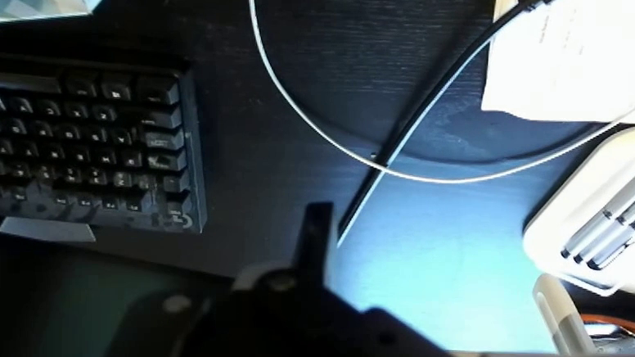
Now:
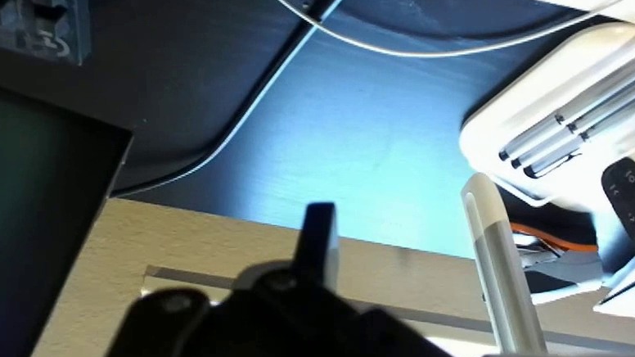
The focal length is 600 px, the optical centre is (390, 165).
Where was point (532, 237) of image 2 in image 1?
[611, 326]
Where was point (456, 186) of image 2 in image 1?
[527, 287]
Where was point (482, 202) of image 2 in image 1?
[551, 299]
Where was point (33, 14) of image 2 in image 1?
[165, 199]
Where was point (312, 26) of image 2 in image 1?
[381, 171]
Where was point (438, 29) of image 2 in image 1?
[486, 156]
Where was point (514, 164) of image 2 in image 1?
[576, 259]
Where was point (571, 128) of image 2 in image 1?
[620, 220]
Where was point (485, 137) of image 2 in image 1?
[545, 239]
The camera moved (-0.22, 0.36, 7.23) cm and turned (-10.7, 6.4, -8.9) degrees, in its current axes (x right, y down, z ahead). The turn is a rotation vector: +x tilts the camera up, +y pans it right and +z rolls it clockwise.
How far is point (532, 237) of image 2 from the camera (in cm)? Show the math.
Same point in image 1: (611, 326)
Lens distortion: small
With the camera's turn undone = (611, 326) rotated by (10.7, -6.4, 8.9) degrees = (514, 232)
Disparity in x = 514 - 532 = -18 px
Pixels from centre = 514 - 390 = 124 px
Depth = (focal length * move right - pixels from centre * move ahead) / disparity = (600 * (-0.22) - 124 * 7.23) / (-18) = (-132 - 896.52) / (-18) = -1028.52 / (-18) = 57.1 cm
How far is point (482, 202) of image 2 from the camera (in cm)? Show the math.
Same point in image 1: (551, 299)
Lens distortion: small
With the camera's turn undone = (551, 299) rotated by (10.7, -6.4, 8.9) degrees = (465, 200)
Disparity in x = 465 - 482 = -17 px
Pixels from centre = 465 - 390 = 75 px
Depth = (focal length * move right - pixels from centre * move ahead) / disparity = (600 * (-0.22) - 75 * 7.23) / (-17) = (-132 - 542.25) / (-17) = -674.25 / (-17) = 39.7 cm
